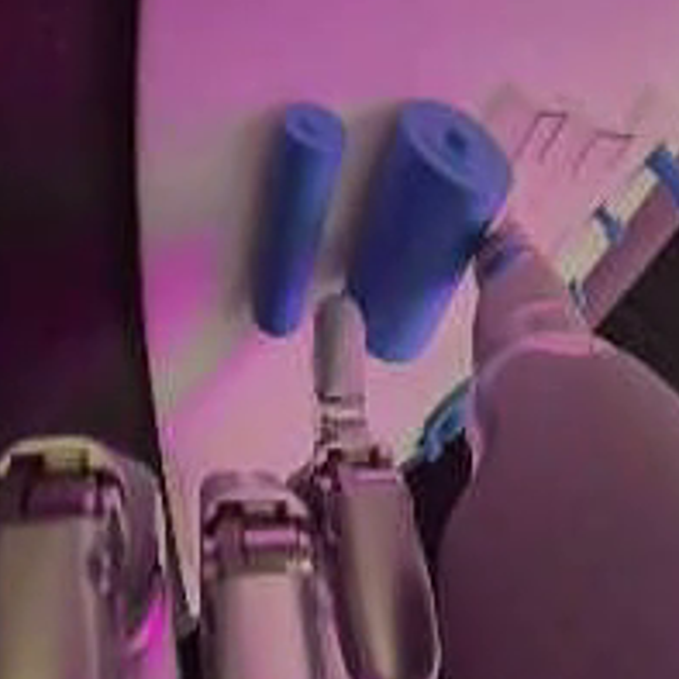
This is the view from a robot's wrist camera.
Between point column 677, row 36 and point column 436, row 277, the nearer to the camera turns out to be point column 436, row 277.
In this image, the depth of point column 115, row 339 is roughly 11.5 cm.
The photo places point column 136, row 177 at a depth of 9.0 cm.
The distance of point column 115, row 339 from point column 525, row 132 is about 12.7 cm.
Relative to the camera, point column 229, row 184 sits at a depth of 10.4 cm.
